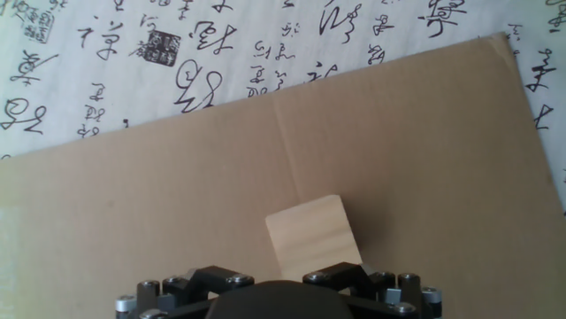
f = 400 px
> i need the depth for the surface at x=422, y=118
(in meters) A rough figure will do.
0.37
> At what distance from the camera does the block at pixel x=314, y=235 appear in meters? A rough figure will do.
0.32
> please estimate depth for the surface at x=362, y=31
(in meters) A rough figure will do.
0.38
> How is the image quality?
The image is slightly soft and grainy, but the main objects are clear.
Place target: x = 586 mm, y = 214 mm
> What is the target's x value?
586 mm
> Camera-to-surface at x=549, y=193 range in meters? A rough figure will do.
0.37
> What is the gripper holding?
It doesn't appear to be gripping anything, though a wooden block sits right by its fingers.
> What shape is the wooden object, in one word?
Cube
